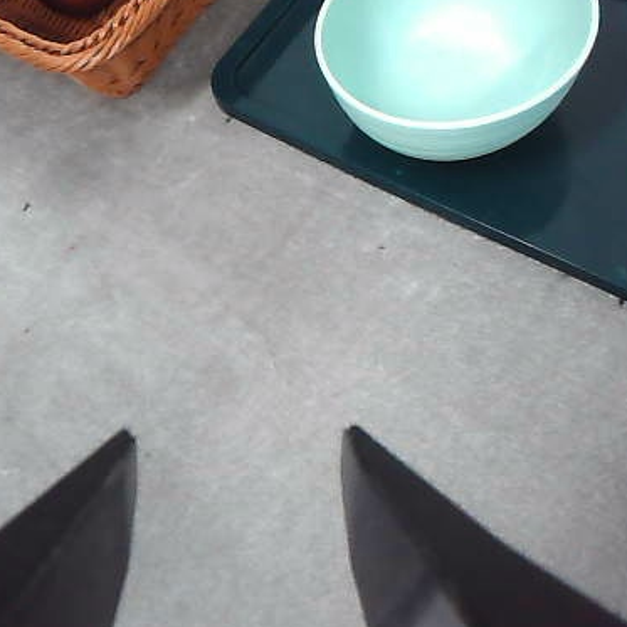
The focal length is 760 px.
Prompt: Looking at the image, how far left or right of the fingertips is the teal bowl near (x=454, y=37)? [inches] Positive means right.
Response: +4.5

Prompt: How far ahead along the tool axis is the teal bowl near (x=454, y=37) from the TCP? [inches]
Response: 12.1

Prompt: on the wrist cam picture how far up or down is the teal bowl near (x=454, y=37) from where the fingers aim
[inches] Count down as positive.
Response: -1.7

